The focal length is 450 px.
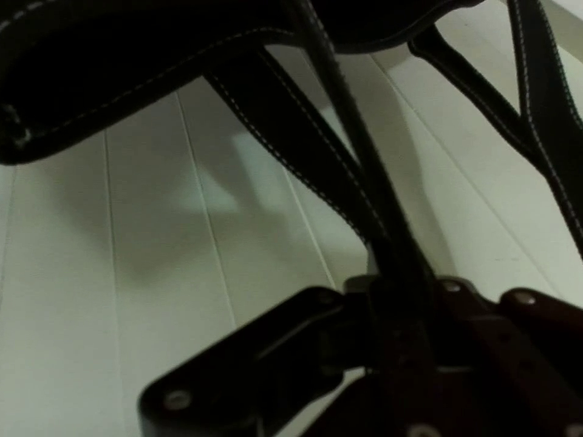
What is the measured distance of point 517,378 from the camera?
8.2cm

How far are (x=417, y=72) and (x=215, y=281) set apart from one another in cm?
36.0

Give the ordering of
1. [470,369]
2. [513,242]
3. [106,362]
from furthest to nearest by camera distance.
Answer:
[513,242], [106,362], [470,369]

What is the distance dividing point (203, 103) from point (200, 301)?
0.239m

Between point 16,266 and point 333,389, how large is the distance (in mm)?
336

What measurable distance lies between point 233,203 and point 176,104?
154 millimetres

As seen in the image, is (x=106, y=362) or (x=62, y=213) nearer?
(x=106, y=362)

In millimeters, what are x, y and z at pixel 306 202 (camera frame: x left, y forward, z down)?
(-14, 402, -15)

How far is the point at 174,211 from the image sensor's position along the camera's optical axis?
39.6cm

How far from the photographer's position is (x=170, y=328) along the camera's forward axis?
33.1cm

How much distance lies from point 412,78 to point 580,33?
20.0cm

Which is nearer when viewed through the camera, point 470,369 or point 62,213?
point 470,369

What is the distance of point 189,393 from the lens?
87 mm

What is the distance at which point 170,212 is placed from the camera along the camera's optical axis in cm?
39.5

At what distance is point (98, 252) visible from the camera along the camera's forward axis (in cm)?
37.3

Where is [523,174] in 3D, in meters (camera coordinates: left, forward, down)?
(-0.227, 0.428, -0.043)

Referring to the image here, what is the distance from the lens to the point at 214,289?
0.350 m

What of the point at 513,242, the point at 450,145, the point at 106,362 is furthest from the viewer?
the point at 450,145

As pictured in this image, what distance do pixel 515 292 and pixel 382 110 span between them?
393mm

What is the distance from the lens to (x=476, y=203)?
1.329 ft

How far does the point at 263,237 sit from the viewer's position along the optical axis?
380 mm

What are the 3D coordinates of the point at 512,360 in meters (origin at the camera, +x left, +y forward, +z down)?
(-0.044, 0.088, 0.028)

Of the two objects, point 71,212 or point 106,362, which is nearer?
point 106,362
